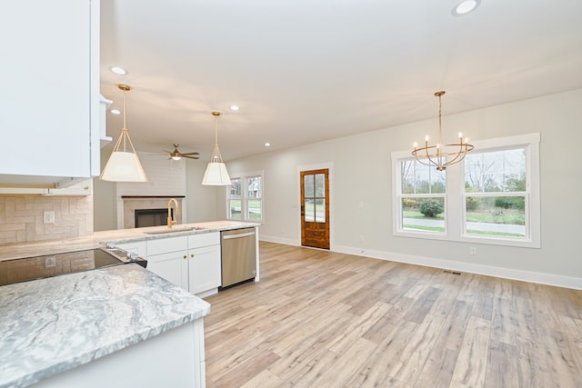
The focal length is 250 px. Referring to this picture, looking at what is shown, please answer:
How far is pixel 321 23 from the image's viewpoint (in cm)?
186

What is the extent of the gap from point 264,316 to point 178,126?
3.50 metres

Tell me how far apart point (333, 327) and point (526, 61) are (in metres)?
3.22

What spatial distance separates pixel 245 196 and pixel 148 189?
269 cm

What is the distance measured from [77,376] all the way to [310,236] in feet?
17.9

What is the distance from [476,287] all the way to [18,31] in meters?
4.44

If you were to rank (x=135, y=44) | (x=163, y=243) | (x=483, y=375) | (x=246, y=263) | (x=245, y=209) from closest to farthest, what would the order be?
(x=483, y=375)
(x=135, y=44)
(x=163, y=243)
(x=246, y=263)
(x=245, y=209)

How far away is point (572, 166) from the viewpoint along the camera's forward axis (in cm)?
320

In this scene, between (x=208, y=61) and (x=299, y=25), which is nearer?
(x=299, y=25)

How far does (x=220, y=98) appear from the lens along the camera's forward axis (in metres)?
3.17

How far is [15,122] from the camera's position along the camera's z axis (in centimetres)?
61

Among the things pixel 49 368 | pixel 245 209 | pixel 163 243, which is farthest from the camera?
pixel 245 209

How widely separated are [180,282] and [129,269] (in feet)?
5.39

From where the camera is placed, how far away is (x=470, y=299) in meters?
2.93

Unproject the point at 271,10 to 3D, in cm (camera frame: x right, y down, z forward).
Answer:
(-14, -129, 173)

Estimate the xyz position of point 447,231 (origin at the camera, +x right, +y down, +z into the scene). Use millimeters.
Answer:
(2605, 619, 4098)

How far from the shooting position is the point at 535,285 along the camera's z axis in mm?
3293

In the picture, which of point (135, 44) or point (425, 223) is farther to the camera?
point (425, 223)

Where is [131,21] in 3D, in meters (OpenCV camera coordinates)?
(-1.16, -1.26, 1.80)

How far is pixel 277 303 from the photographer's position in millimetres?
2875

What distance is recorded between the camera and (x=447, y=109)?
3.76 metres

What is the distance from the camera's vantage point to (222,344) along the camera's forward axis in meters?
2.11

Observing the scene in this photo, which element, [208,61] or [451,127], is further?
[451,127]
